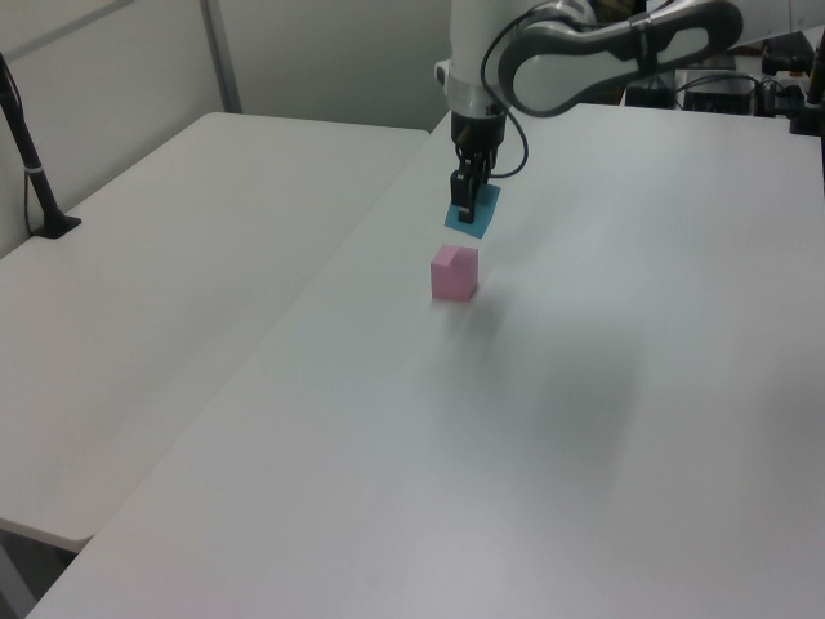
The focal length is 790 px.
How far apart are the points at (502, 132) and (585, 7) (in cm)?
19.2
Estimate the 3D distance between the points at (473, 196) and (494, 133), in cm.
10.2
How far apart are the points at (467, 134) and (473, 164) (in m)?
0.044
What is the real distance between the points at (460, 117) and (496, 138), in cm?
5.7
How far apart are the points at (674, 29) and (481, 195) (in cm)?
42.1
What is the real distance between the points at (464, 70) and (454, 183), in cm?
15.8
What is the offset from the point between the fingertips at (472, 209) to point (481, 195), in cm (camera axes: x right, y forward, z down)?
1.5, 1.0, -2.3
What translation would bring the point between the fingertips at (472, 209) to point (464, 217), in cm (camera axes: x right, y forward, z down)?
-1.4, -3.3, 1.5
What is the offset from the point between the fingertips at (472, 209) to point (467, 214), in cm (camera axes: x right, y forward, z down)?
-1.1, -4.1, 1.3
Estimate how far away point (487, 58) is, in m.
0.970
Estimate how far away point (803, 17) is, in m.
0.832
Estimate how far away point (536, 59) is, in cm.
86.8
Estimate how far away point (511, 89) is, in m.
0.902
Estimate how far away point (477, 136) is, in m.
1.053
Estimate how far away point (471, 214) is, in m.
1.150
